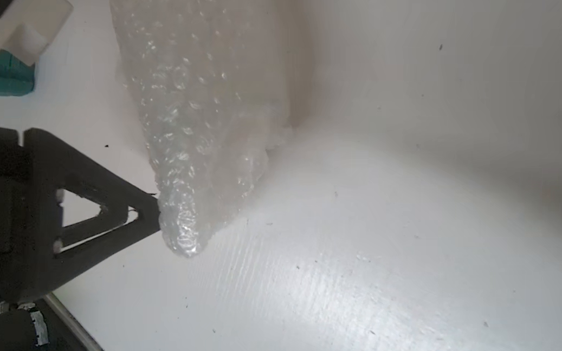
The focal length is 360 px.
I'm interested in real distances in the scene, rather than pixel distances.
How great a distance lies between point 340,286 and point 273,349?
2.43 inches

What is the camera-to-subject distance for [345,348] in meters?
0.196

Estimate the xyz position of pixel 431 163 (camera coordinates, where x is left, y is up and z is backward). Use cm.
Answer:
(-6.9, 0.4, -17.6)

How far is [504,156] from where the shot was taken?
0.532 feet

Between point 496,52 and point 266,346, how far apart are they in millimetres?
186

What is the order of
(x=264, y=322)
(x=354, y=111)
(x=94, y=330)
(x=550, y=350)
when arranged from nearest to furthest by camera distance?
(x=550, y=350) → (x=354, y=111) → (x=264, y=322) → (x=94, y=330)

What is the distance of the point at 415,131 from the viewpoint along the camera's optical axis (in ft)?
0.590

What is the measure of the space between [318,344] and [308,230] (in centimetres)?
6.1

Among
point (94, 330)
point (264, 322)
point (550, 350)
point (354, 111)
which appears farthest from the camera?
point (94, 330)

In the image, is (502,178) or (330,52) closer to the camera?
(502,178)

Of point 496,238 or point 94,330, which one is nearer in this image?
point 496,238

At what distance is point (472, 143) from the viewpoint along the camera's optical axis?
16.8 cm

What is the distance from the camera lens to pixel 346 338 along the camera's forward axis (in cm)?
19.5

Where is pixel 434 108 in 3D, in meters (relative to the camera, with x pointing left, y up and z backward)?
(-0.069, 0.027, -0.176)

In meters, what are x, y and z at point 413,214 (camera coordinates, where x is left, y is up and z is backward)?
(-0.063, -0.018, -0.180)

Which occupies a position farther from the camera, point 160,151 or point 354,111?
point 354,111

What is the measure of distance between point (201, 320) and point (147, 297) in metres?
0.060

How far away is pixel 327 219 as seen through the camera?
20.2 cm

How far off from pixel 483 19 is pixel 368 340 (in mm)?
149

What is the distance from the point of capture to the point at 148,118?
16.5cm

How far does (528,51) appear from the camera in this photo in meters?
0.160

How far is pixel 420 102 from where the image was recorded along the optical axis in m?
0.179

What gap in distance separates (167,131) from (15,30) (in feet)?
0.323
